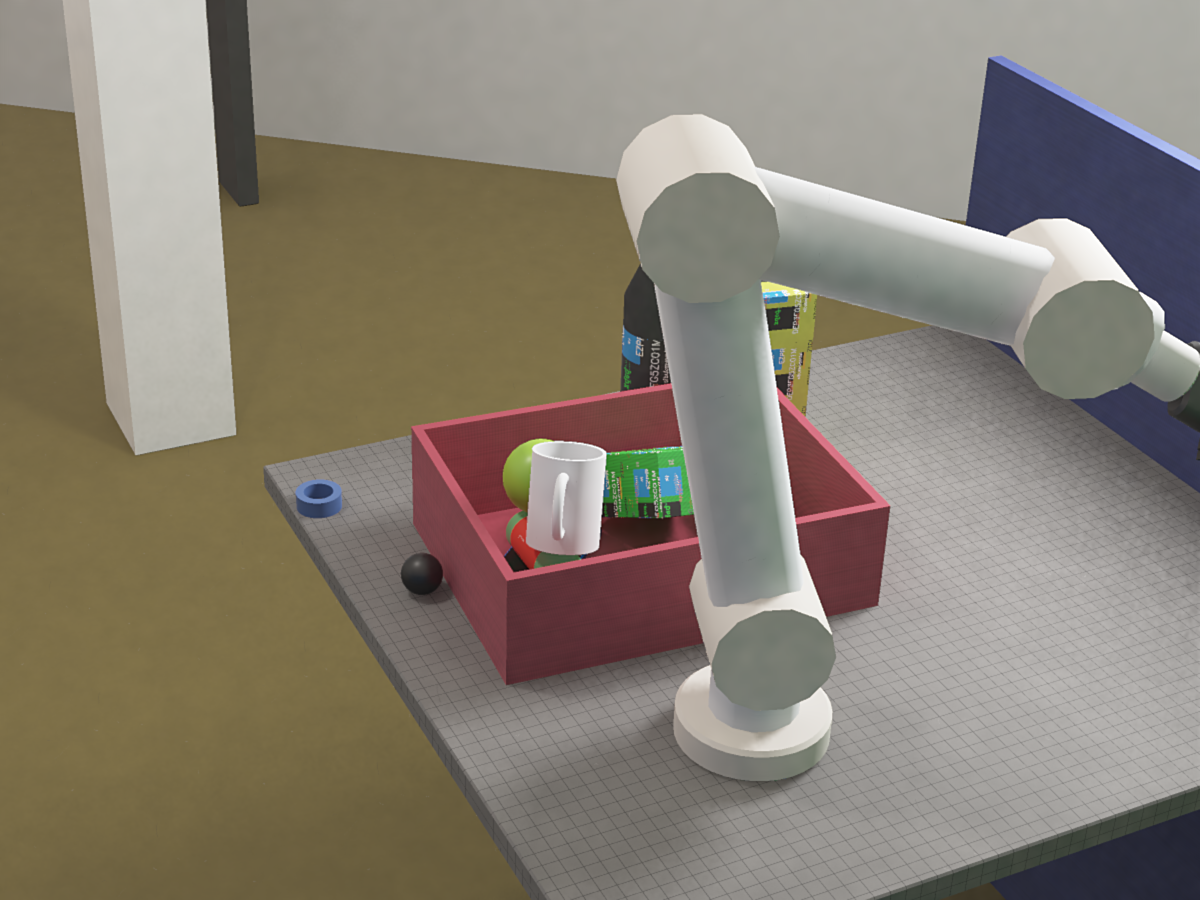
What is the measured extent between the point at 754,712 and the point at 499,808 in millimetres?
241

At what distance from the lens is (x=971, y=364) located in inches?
97.45

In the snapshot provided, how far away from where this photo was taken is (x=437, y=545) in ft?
6.685

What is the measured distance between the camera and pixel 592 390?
3.995 m

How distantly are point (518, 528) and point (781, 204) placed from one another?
60.3 centimetres

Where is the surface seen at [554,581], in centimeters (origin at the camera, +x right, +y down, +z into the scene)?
(-4.2, 12.2, 184.2)

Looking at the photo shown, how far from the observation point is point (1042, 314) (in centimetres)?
158.3

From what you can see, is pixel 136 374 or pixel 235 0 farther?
pixel 235 0

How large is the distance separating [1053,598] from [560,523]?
53.1 centimetres

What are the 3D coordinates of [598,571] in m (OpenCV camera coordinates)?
(-0.001, 0.114, 1.856)

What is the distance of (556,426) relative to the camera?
2115mm

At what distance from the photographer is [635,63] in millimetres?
4785

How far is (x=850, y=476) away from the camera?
2.002 metres

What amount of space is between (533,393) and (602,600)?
212.2 centimetres

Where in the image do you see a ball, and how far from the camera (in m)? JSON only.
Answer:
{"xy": [421, 573], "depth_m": 1.979}

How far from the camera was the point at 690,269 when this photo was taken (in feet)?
4.965

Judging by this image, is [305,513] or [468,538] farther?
[305,513]

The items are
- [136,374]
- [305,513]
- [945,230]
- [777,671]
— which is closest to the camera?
[945,230]
